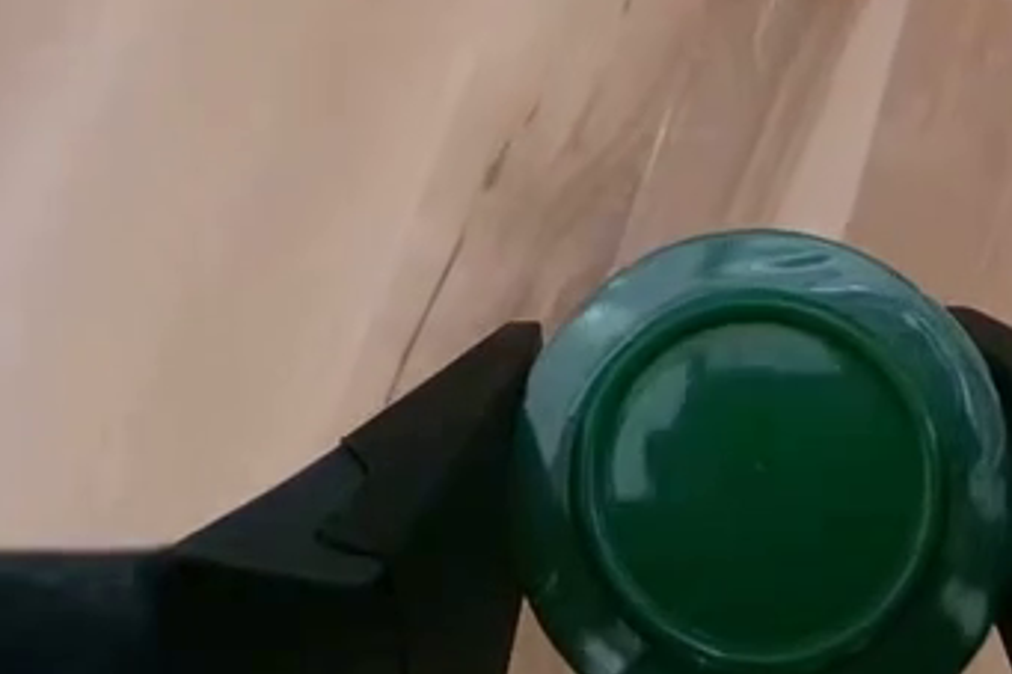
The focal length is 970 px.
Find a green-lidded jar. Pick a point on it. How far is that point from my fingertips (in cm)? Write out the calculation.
Where the fingertips would meet: at (729, 366), depth: about 11.0 cm
Green-lidded jar: at (767, 470), depth: about 7.7 cm
Forward = object depth - fingertip depth = 7.7 - 11.0 = -3.3 cm
Right of the fingertips: about 0.0 cm
Down from the fingertips: about 0.3 cm
Straight-line distance = sqrt(forward^2 + right^2 + down^2) = sqrt((-3.3)^2 + 0.0^2 + 0.3^2) = 3.3 cm
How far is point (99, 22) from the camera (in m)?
0.215
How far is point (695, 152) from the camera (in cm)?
19.9
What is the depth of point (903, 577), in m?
0.074
